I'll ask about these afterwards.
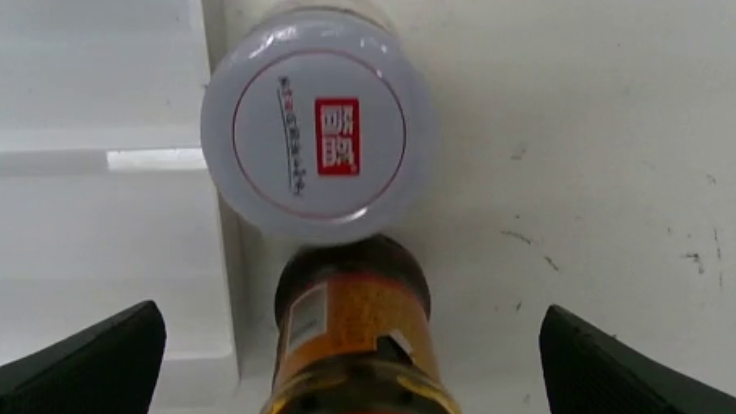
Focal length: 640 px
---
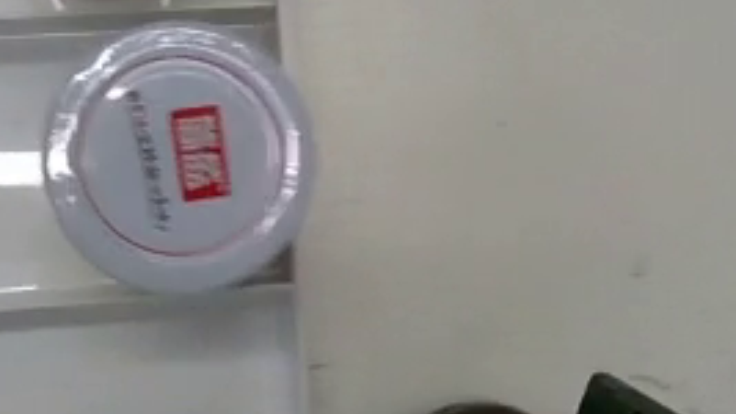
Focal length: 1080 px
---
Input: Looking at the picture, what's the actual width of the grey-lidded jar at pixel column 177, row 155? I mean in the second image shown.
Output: 2.4 in
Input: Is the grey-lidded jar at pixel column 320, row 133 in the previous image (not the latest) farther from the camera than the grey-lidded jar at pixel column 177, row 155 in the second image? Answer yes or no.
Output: no
